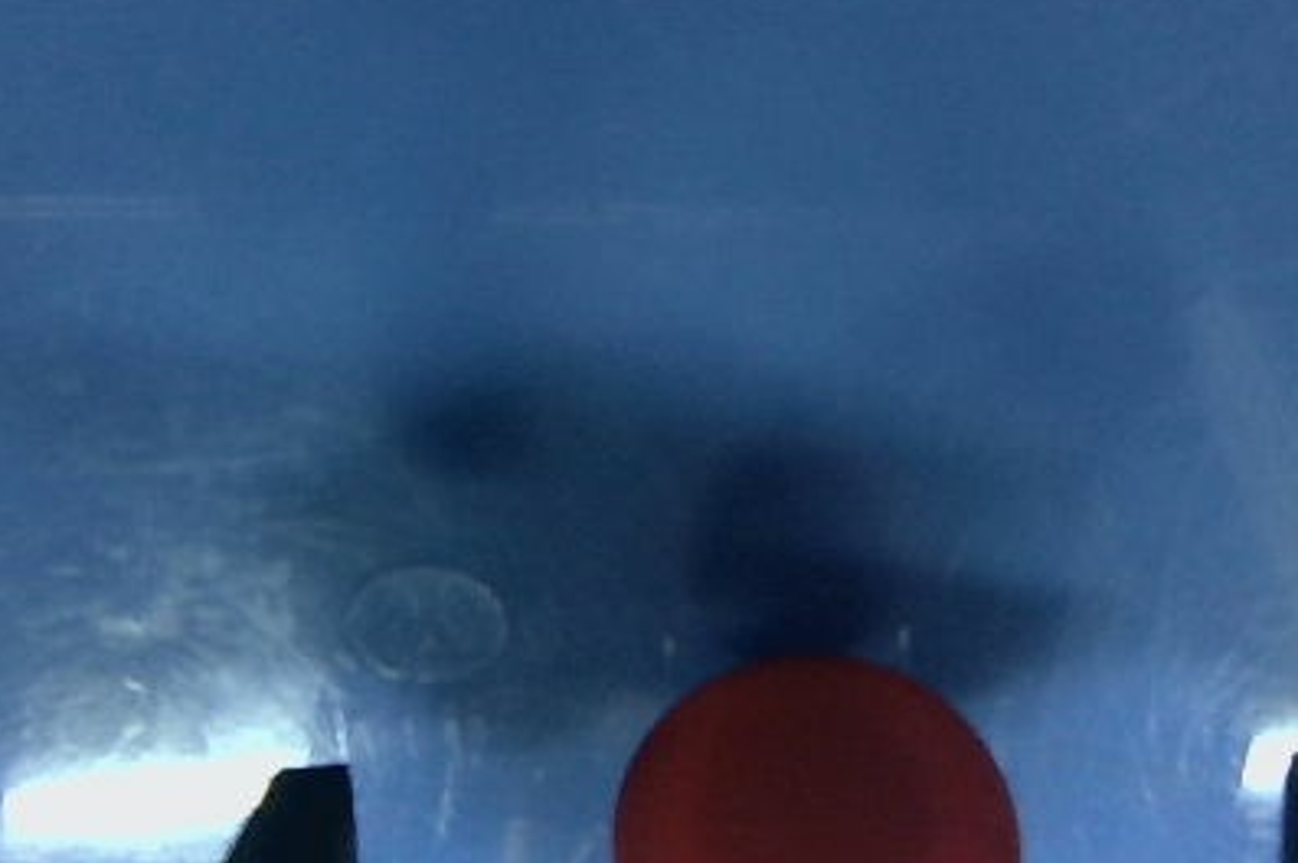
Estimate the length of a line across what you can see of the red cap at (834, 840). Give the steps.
Physical size: about 3.8 cm
Edge pixels: (616, 840), (1018, 840)
Size in pixels = 1018 - 616 = 402 px
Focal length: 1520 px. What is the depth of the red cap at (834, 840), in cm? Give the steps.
Distance from the camera = focal length * physical size / size in pixels = 1520 * 3.8 / 402 = 14.4 cm
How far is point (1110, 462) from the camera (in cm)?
14.8
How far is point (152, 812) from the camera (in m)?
0.171
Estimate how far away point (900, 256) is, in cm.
13.4
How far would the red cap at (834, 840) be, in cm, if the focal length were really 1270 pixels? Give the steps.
Distance from the camera = focal length * physical size / size in pixels = 1270 * 3.8 / 402 = 12.0 cm
